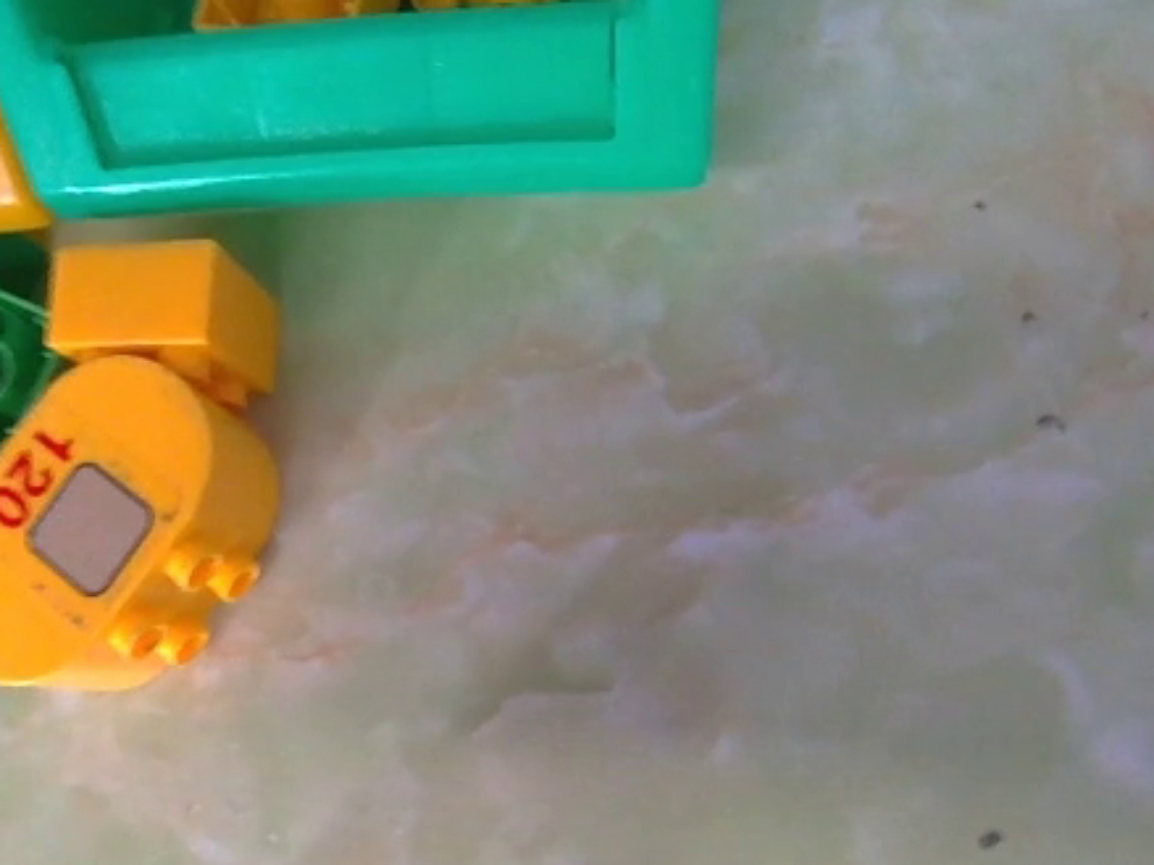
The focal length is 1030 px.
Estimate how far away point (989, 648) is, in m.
0.17
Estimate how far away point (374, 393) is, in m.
0.20
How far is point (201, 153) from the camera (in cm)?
17.7
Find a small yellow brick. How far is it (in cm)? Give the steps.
Pixel: (164, 303)
Edges: (55, 273), (276, 339)
Apparent span = sqrt((276 - 55)^2 + (339 - 273)^2) = 231 px
True span ≈ 4.2 cm
Depth = focal length * true span / apparent span = 1030 * 4.2 / 231 = 18.7 cm
